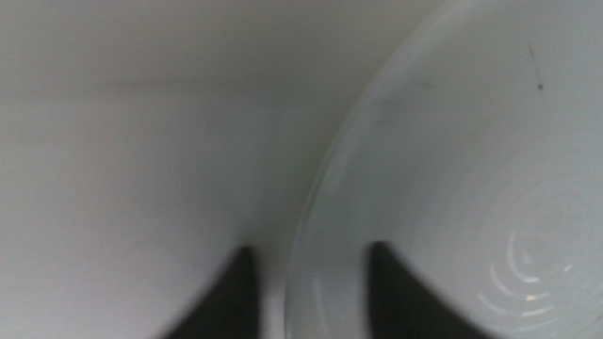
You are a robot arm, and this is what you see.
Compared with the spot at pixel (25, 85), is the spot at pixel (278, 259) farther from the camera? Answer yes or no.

yes

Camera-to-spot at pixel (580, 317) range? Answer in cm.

15.0

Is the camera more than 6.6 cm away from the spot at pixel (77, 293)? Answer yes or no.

yes

